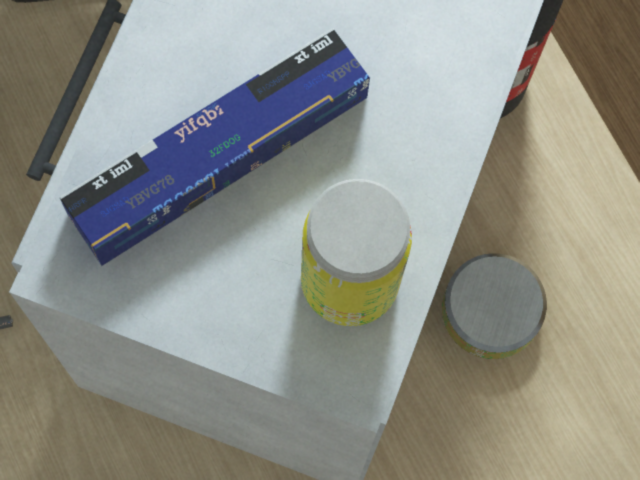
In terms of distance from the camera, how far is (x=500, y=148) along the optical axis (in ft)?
4.190

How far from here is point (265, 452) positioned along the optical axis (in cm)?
115.7

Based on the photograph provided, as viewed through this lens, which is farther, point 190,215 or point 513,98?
point 513,98

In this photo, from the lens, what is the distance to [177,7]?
96.6 cm

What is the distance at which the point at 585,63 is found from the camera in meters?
2.179

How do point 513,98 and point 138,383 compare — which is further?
point 513,98

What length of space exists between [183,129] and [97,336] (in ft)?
0.487

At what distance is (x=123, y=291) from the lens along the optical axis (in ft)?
2.984

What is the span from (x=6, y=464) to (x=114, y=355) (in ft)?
0.844

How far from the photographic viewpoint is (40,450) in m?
1.192

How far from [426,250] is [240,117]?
0.145 meters

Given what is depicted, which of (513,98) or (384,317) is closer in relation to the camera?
(384,317)

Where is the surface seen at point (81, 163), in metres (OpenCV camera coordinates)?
(-0.154, -0.049, 0.933)

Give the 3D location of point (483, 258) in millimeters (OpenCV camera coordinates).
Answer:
(137, 15, 1211)

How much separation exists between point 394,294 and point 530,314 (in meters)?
0.349

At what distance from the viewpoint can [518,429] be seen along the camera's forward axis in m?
1.206

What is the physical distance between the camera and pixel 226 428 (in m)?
1.112
